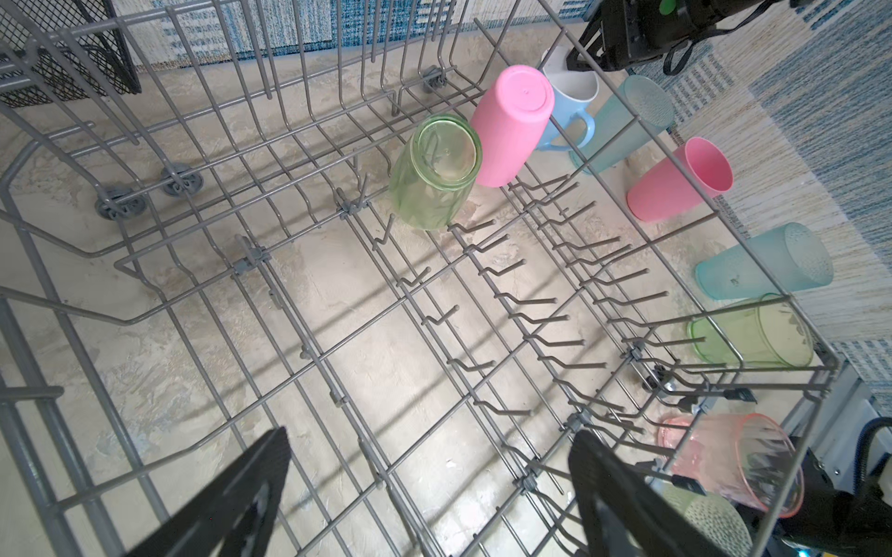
Between the cup at pixel [509, 120] and the light-blue mug, the lens is nearest to the cup.
Edge to edge, the cup at pixel [509, 120] spans 67 millimetres.
The 3D distance between the cup at pixel [509, 120] and the dish rack at pixel [401, 80] comes to 230 millimetres.
